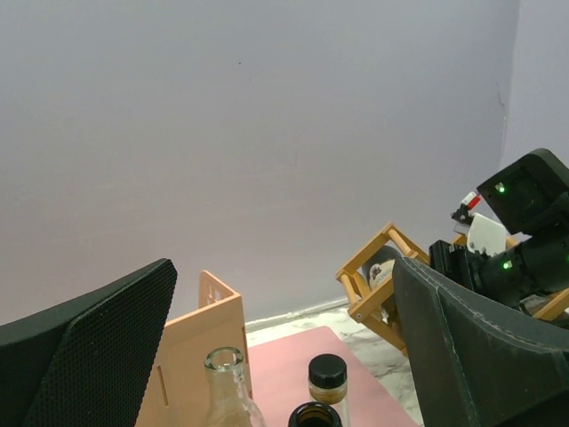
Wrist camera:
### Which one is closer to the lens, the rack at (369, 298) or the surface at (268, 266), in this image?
rack at (369, 298)

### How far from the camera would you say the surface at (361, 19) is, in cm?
68.5

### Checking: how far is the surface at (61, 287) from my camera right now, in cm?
65.6

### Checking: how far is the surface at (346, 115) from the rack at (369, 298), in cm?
37.6

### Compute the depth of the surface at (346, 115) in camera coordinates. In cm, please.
73.2

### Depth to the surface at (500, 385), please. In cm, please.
7.3

